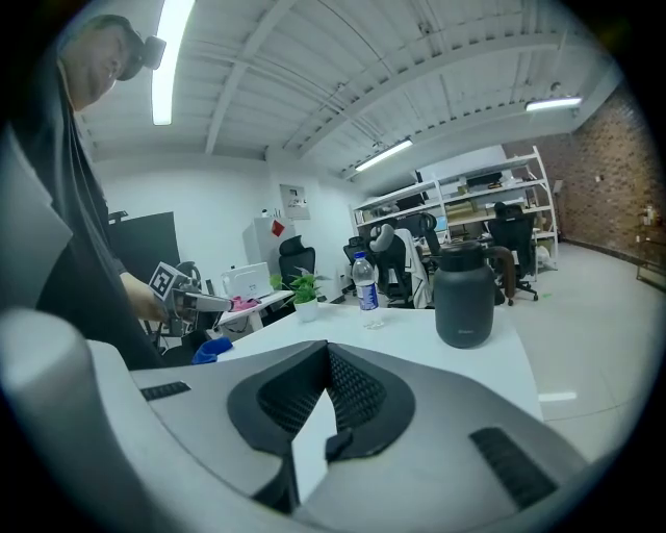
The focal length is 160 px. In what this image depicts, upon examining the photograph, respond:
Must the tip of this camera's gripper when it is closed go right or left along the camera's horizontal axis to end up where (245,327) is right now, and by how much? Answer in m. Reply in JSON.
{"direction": "left", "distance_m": 0.719}

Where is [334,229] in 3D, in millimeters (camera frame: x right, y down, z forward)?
(88, -663, 3214)

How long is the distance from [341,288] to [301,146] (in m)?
2.83

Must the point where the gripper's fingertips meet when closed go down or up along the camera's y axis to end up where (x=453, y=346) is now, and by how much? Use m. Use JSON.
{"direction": "down", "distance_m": 0.137}

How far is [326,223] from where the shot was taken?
9.603 feet

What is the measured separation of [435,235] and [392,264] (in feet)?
1.68

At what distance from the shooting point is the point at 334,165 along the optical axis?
3304 mm

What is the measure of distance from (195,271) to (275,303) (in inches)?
32.84

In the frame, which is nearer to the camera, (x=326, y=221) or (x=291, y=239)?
(x=291, y=239)

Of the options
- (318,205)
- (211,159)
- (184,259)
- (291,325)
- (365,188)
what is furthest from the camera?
(365,188)

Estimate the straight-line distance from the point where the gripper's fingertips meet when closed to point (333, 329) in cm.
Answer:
44.5

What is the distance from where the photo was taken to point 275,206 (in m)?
2.20

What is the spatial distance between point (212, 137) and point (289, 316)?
2399mm

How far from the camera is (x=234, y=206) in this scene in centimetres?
191.6

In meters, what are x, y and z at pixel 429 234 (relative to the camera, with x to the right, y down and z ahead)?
(0.802, -0.216, 1.140)

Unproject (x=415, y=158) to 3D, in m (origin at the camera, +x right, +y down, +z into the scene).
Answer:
(1.906, -2.291, 2.878)

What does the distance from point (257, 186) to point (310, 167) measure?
116.0 cm

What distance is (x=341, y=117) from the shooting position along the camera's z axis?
1788 millimetres

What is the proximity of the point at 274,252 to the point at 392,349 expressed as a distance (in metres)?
1.64

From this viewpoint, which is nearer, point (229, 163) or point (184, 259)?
point (184, 259)

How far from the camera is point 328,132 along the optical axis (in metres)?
2.02

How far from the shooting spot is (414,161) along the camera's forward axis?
2.92 metres

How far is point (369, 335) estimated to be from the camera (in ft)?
1.39

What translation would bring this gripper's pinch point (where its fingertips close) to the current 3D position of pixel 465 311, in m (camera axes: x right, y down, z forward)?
(0.276, 0.047, 0.141)

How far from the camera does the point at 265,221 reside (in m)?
1.70

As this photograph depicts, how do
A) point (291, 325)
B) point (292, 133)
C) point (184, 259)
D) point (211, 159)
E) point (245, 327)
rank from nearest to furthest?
point (291, 325)
point (245, 327)
point (184, 259)
point (211, 159)
point (292, 133)

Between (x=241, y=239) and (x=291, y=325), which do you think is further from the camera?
(x=241, y=239)
